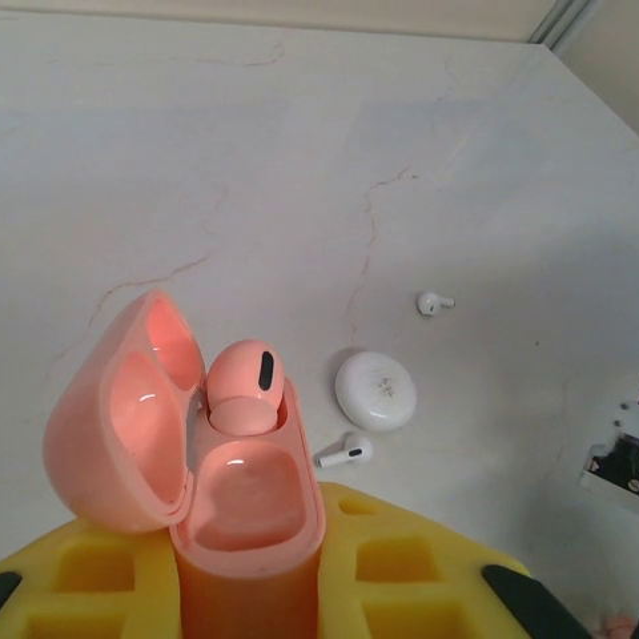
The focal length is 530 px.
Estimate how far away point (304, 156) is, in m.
0.433
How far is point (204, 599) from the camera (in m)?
0.067
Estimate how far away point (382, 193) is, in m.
0.435
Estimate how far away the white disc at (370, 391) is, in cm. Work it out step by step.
Real size: about 4.8 cm
Edge pixels: (336, 391), (416, 391)
Size in pixels = 416 - 336 = 80 px
Distance from the camera = focal length * real size / size in pixels = 530 * 4.8 / 80 = 31.8 cm
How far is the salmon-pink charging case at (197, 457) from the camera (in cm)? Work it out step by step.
Real size: about 4.0 cm
Edge pixels: (76, 374), (321, 541)
Size in pixels = sqrt((321 - 76)^2 + (541 - 374)^2) = 297 px
Distance from the camera = focal length * real size / size in pixels = 530 * 4.0 / 297 = 7.1 cm
